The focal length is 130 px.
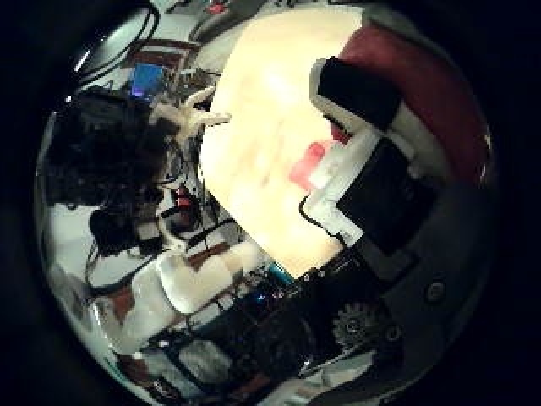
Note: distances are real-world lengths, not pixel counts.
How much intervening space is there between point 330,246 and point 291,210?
0.112m

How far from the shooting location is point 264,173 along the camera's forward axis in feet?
1.001

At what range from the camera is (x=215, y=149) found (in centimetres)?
42.8

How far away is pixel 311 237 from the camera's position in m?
0.258

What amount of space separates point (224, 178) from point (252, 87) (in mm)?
297

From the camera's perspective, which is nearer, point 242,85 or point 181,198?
point 242,85

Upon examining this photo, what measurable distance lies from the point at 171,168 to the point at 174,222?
85.2 centimetres

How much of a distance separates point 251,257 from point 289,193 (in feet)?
0.720

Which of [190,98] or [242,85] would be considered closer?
[190,98]

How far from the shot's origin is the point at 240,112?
1.038 ft

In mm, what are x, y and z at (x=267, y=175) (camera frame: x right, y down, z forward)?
(6, -59, 300)

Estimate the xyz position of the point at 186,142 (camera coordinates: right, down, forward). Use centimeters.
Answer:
(-147.4, -106.0, 201.7)

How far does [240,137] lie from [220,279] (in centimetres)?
38.1

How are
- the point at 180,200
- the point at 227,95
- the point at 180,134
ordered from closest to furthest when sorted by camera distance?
the point at 180,134 < the point at 227,95 < the point at 180,200

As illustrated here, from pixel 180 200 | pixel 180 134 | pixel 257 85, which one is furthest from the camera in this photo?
pixel 180 200

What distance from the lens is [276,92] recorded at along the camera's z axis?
0.237 meters

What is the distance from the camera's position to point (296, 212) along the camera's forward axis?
0.271 m

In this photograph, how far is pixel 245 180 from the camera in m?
0.352

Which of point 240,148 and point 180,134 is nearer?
point 180,134

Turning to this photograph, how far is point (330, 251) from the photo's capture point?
23.5 cm

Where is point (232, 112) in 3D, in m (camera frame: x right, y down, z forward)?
(-0.103, -0.270, 0.339)

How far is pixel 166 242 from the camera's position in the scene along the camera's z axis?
128 millimetres

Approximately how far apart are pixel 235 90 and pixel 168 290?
1.875 ft
